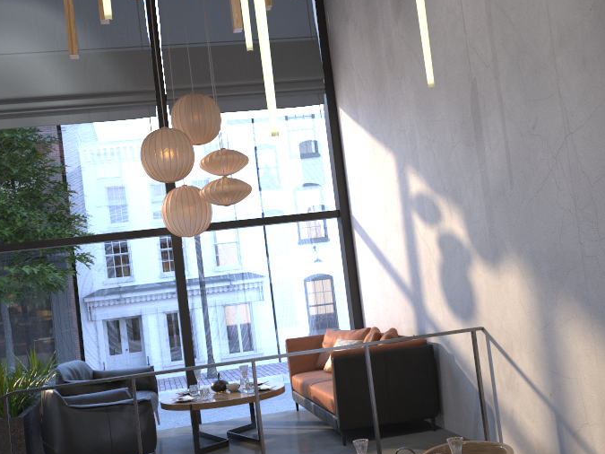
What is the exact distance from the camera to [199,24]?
8476 millimetres

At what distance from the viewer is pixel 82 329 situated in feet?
26.7

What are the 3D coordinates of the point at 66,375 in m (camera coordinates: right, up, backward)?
(-2.15, -1.36, -7.26)

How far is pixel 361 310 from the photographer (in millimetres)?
8507

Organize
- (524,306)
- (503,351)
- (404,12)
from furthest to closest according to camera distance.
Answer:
(404,12)
(503,351)
(524,306)

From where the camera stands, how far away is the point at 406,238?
6.82 m

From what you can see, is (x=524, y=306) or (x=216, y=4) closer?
(x=524, y=306)

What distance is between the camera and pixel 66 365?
741 cm

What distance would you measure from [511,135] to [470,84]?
65cm

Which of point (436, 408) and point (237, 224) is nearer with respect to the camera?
point (436, 408)

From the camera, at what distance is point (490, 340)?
533 cm

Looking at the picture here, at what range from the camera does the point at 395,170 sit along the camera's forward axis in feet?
22.7

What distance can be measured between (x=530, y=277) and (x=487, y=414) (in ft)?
4.25

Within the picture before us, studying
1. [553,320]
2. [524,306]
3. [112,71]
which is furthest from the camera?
[112,71]

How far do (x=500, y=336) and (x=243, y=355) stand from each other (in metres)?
3.83

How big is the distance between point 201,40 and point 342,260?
2.80m

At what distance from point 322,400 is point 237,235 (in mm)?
2482

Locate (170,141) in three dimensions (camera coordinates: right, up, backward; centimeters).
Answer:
(-111, 72, -673)

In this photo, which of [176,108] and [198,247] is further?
[198,247]

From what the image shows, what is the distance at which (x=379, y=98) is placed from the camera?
23.5 ft

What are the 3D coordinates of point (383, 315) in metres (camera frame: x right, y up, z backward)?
(0.79, -0.86, -7.74)

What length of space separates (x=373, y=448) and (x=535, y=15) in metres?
3.35

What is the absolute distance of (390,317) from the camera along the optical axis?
7511mm
